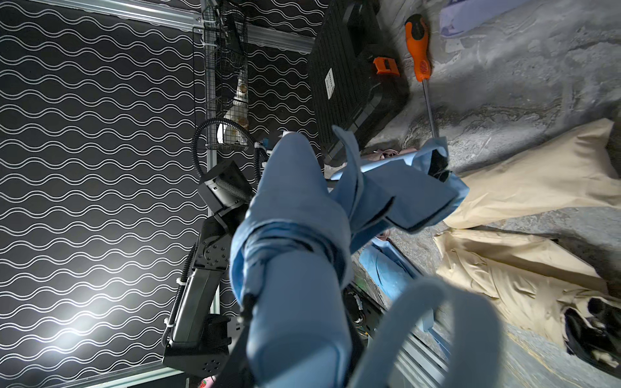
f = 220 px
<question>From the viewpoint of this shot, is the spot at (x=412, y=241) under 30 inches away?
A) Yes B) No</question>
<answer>A</answer>
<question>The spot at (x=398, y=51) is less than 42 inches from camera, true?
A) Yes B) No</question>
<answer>A</answer>
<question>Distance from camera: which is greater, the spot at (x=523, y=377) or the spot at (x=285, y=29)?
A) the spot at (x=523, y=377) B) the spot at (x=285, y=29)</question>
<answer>B</answer>
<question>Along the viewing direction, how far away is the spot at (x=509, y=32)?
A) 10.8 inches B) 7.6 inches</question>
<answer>A</answer>
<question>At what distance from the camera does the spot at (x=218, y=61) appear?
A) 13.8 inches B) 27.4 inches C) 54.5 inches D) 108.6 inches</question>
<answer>B</answer>
